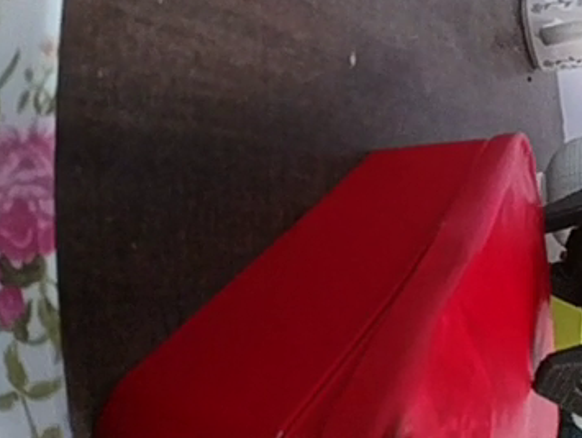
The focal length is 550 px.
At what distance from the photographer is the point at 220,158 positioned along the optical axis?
160 mm

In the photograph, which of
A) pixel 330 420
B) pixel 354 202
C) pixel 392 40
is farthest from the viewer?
pixel 392 40

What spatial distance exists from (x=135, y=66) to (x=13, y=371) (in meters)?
0.08

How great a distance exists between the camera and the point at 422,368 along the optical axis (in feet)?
0.34

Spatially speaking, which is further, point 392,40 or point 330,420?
point 392,40

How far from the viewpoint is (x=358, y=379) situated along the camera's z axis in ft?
0.34

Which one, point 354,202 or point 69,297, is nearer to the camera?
point 69,297

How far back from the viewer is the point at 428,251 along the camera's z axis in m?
0.14

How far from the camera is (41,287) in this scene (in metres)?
0.10

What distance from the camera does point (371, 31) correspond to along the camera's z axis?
0.773 feet

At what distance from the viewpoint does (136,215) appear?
0.446ft

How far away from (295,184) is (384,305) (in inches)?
2.92

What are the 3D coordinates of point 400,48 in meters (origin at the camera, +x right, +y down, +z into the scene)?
(0.054, -0.084, 0.259)

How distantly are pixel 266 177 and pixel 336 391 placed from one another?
0.09m

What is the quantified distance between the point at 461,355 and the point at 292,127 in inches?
3.95

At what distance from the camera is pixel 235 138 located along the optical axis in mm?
165

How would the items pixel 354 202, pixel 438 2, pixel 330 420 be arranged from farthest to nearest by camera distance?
pixel 438 2 > pixel 354 202 > pixel 330 420

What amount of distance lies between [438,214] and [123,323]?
0.09 m

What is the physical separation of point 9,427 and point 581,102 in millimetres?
752

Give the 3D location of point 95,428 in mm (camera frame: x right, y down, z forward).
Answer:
(-47, 51, 121)

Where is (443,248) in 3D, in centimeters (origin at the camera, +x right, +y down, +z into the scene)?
(3.9, 0.8, 13.8)

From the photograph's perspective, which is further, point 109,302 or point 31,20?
point 109,302

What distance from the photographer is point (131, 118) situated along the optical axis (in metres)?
0.14
